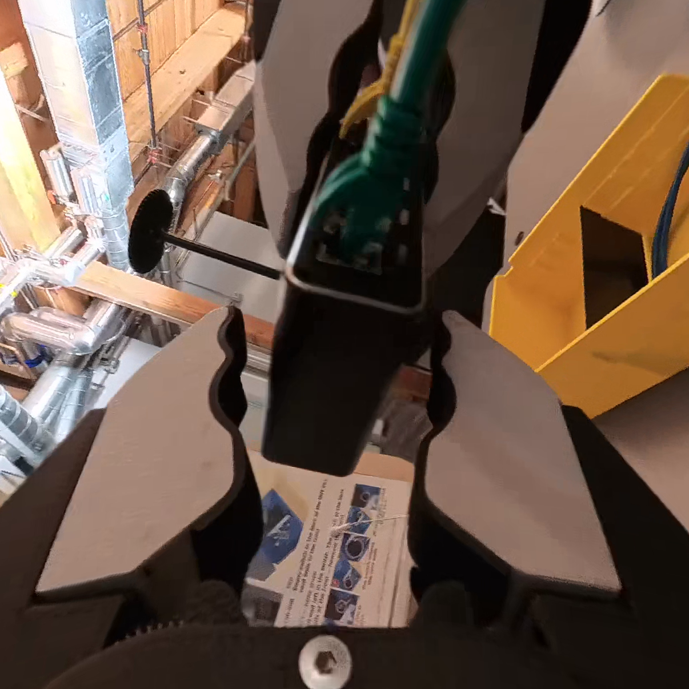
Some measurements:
Operator: Tell me the distance between the camera and the point at x=4, y=628.
Robot: 5.6 cm
Operator: How far does the camera sit from the point at x=562, y=323?
Robot: 59.5 cm
Operator: What's the camera depth reading for the point at x=116, y=25?
Robot: 382.3 cm
Operator: which one is more distant the point at x=317, y=141 or the point at x=301, y=505
Robot: the point at x=301, y=505
Operator: What's the distance from my viewpoint to the point at x=173, y=461?
Robot: 7.9 cm
Operator: Give me the range from the camera to the point at x=331, y=140.
Robot: 13.9 cm
Operator: Measure the straight-line distance from the point at x=562, y=323 to the point at x=173, y=461.
Robot: 60.4 cm
